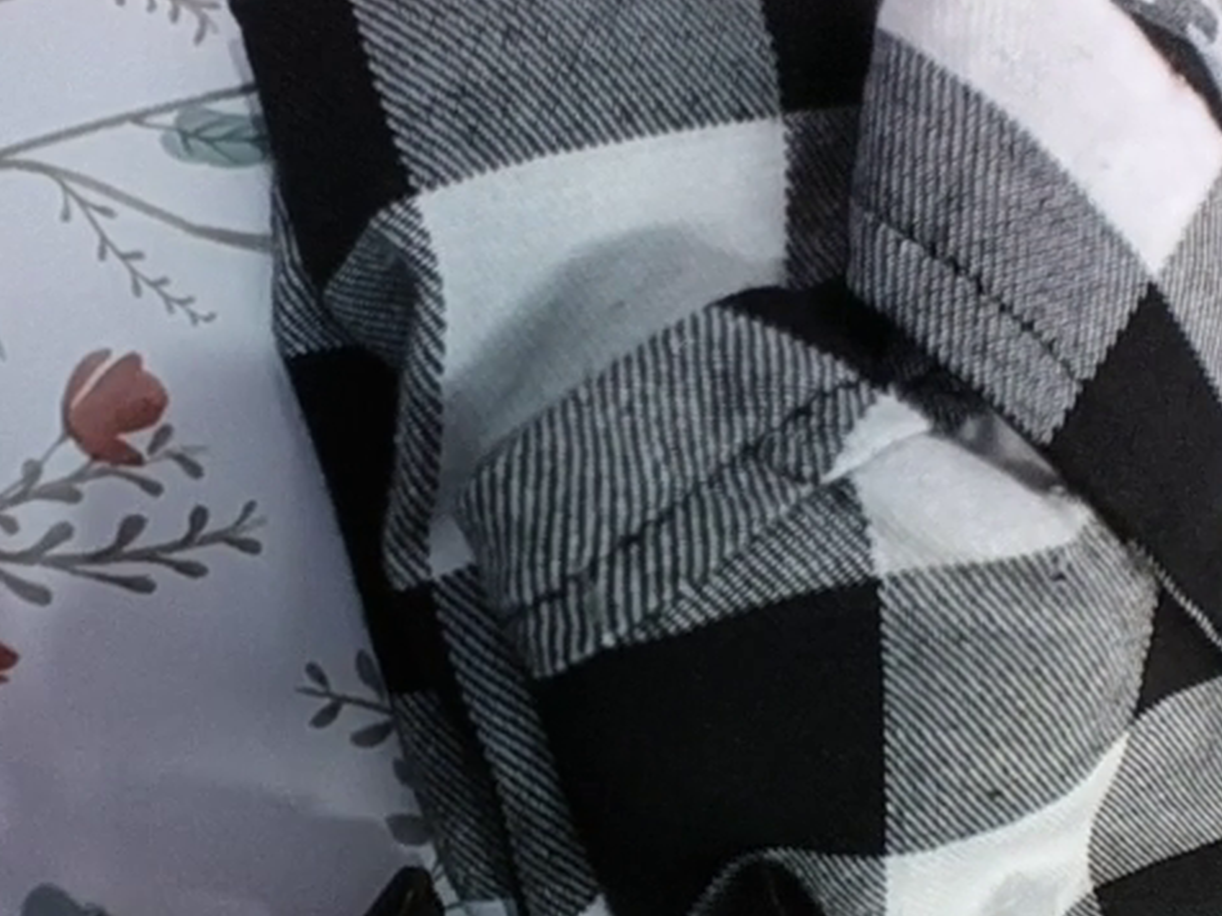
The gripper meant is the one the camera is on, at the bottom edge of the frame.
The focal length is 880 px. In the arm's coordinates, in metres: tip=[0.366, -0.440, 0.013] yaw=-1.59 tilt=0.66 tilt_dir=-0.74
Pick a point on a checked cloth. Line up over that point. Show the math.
Checked cloth: at (819, 376)
Spot straight below the gripper: (594, 905)
Offset right in the image ≈ 0.006 m
Offset up in the image ≈ 0.058 m
Image right, in the arm's axes = (cos(yaw), sin(yaw)) = (cos(-1.59), sin(-1.59)) = (-0.019, -1.000)
Image up, in the arm's axes = (-sin(yaw), cos(yaw)) = (1.000, -0.019)
Move = offset right * image right + offset up * image up = 0.006 * (-0.019, -1.000) + 0.058 * (1.000, -0.019) = (0.058, -0.007) m
Goal = tip + move = (0.366, -0.440) + (0.058, -0.007) = (0.424, -0.447) m
Length of the move = sqrt(0.058^2 + (-0.007)^2) = 0.058 m
Lined up already (within 0.02 m)? 0.058 >= 0.02, so no
